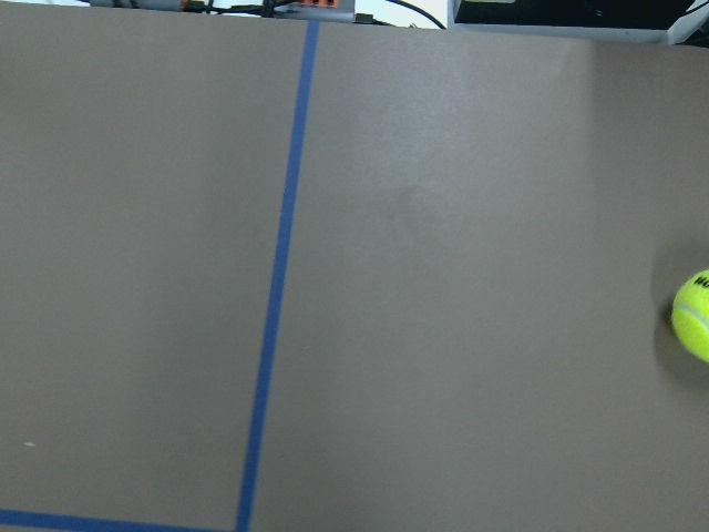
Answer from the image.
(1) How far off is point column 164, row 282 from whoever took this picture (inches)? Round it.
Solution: 15 in
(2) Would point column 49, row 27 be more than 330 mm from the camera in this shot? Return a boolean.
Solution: True
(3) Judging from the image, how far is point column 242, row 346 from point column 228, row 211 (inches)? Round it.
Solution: 4 in
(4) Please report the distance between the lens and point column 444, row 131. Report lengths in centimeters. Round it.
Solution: 41 cm
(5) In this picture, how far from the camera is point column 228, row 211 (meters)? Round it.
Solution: 0.40 m
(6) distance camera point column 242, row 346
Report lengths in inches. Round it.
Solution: 15 in
